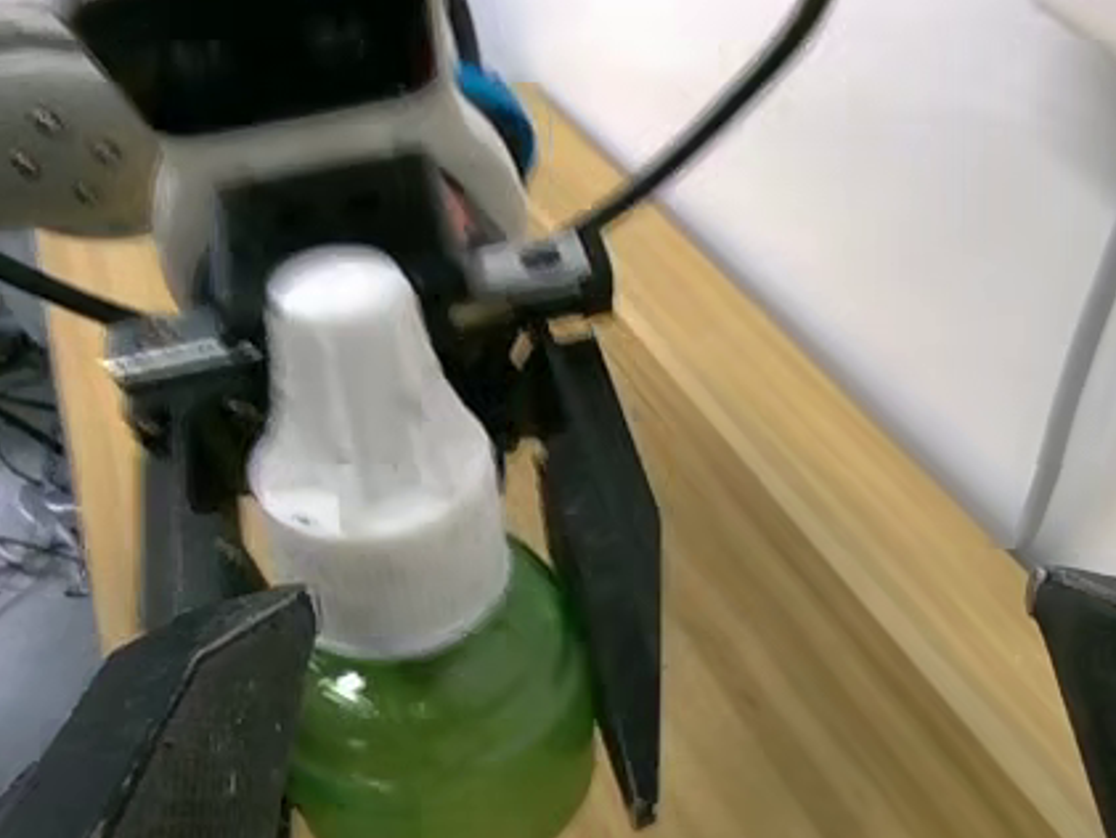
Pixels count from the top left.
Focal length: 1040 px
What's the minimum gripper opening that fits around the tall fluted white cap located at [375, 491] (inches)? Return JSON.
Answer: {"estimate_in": 1.0}
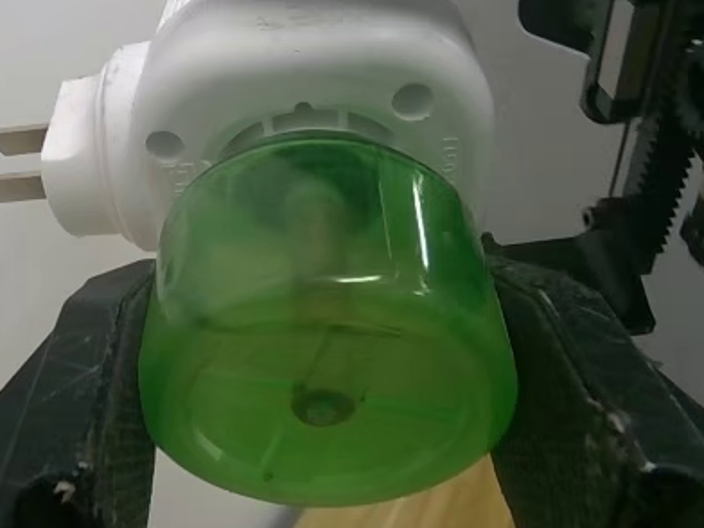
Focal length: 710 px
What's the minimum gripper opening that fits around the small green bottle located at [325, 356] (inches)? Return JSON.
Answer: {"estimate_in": 1.5}
